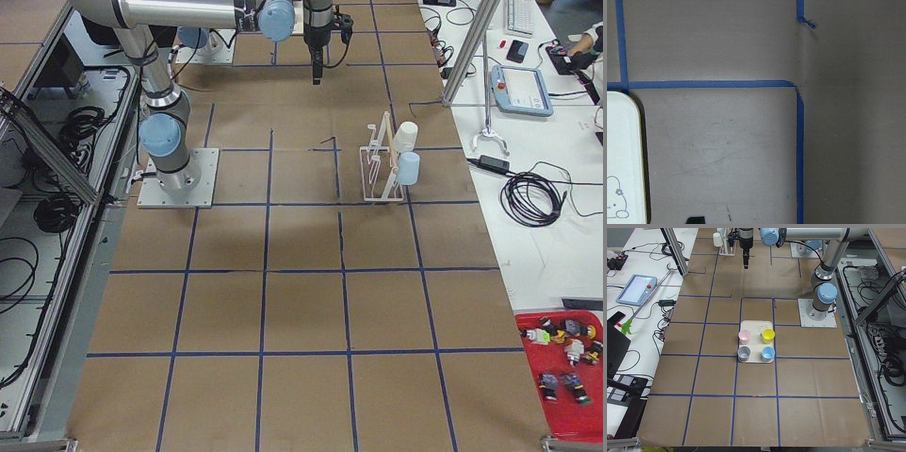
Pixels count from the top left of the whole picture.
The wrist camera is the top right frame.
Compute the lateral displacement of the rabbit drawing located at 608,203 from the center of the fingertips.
left 0.269 m

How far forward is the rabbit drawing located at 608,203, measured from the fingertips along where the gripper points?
0.303 m

